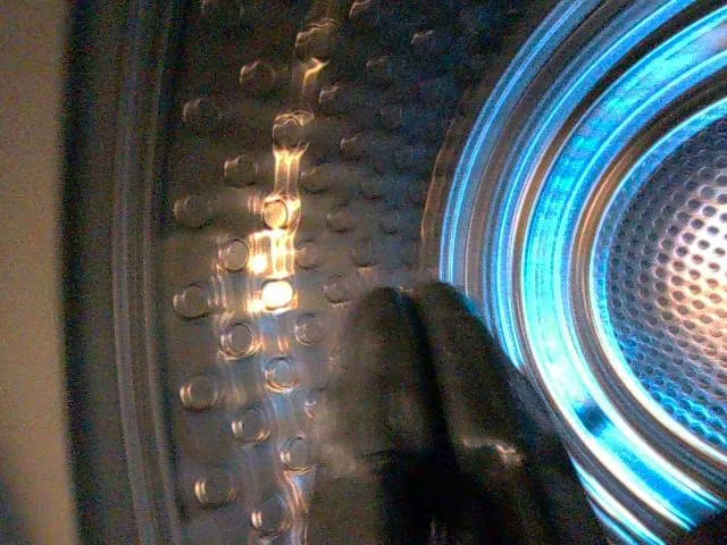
Prompt: I'd like the distance from the camera to the blue-lit drum near x=637, y=250. (Unit: mm) A rough figure will do.
Response: 452 millimeters

Prompt: depth of the spot at pixel x=529, y=47
(Unit: mm) A rough figure will do.
Response: 413 millimeters

Prompt: Tell me the distance from the camera to the spot at pixel x=521, y=158. (Unit: mm) A rough figure will do.
Response: 438 millimeters

